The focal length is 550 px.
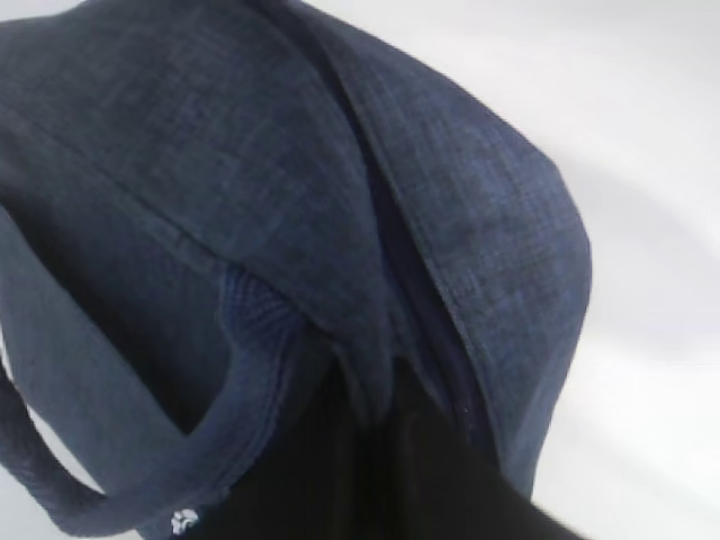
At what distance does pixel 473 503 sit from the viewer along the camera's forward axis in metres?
0.07

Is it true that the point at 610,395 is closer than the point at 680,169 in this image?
Yes

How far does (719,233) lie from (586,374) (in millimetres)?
133

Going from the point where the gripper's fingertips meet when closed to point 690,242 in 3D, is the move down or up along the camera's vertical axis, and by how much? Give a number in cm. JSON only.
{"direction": "up", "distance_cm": 4.1}

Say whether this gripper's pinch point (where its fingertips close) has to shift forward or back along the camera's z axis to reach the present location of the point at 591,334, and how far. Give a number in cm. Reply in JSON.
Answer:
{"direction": "forward", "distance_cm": 18.0}

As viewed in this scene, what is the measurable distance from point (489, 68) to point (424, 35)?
0.195 ft

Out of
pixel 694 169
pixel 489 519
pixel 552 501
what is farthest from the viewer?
pixel 694 169

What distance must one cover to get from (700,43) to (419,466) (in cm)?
47.5

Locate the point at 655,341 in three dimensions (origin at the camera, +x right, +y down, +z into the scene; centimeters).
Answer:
(15.7, 4.8, 29.7)

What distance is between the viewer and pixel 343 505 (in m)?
0.07

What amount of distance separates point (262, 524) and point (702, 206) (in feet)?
1.20

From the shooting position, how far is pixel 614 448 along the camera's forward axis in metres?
0.27

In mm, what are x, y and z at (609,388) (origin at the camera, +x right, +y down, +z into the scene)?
(126, 69, 283)

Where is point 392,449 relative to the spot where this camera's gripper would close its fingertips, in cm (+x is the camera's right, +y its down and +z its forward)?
(0.2, -0.6, -3.6)

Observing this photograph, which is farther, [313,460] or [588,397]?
[588,397]

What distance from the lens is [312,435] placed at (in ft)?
0.28

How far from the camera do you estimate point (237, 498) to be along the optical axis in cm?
7.0

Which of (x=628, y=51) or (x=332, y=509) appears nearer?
(x=332, y=509)

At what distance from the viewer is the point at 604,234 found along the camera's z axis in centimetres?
33.6

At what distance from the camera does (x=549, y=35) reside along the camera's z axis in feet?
1.43

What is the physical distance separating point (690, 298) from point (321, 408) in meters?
0.29

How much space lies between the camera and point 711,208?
1.135 feet

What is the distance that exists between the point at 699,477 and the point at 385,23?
14.33 inches

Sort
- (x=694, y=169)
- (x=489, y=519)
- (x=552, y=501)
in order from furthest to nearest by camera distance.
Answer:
(x=694, y=169) → (x=552, y=501) → (x=489, y=519)

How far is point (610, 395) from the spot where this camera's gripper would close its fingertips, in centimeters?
20.6

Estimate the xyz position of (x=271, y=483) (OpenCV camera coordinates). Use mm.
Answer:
(-12, 30, 72)

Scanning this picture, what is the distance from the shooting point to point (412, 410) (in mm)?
93
